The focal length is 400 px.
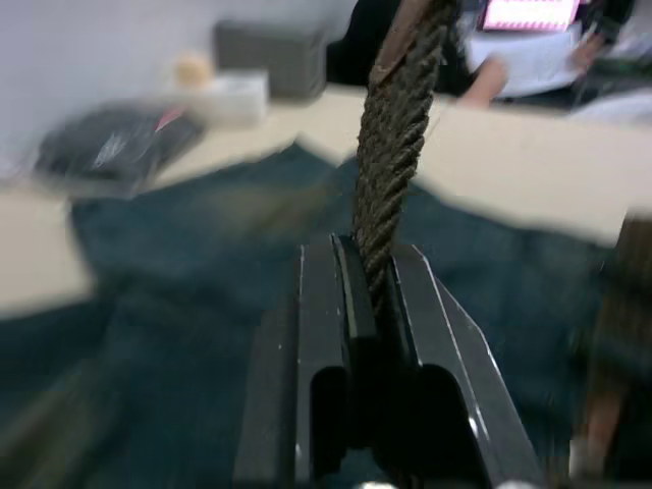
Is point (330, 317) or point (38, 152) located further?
point (38, 152)

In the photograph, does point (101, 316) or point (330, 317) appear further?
point (101, 316)

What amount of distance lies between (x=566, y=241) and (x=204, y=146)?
1.478ft

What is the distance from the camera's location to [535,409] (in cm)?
19.9

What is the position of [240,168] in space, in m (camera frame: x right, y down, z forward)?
(-0.093, -0.085, 0.467)

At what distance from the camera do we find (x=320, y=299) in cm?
6.6

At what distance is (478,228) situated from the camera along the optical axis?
1.181ft

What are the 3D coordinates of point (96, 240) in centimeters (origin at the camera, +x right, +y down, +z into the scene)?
(-19.2, 0.0, 33.9)

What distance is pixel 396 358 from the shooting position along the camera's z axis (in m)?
0.062

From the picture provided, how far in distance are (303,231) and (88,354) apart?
0.574 feet

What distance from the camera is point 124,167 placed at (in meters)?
0.416

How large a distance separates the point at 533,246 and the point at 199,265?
0.271 meters

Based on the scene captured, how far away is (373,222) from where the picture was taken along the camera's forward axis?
0.073 m

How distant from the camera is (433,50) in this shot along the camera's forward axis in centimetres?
7.0

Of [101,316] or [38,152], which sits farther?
[38,152]

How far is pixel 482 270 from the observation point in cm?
30.9

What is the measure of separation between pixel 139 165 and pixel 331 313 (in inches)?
16.76

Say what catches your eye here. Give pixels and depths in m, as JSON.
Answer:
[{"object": "strap", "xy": [392, 163], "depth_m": 0.072}]
